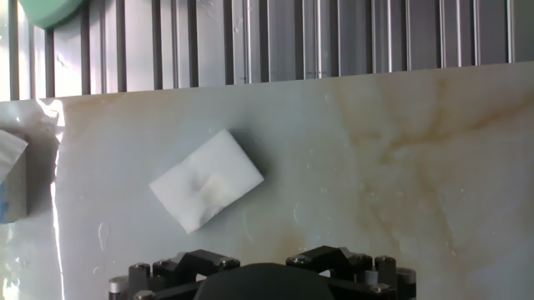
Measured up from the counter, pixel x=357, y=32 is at 0.000 m.
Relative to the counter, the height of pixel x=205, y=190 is 0.025 m.
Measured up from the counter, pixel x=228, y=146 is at 0.027 m.
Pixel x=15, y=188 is 0.021 m above the counter.
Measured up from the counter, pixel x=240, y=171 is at 0.027 m.
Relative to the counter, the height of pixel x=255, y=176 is 0.027 m.
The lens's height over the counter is 0.424 m.
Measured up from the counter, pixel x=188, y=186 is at 0.026 m.
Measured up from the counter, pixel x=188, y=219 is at 0.026 m.
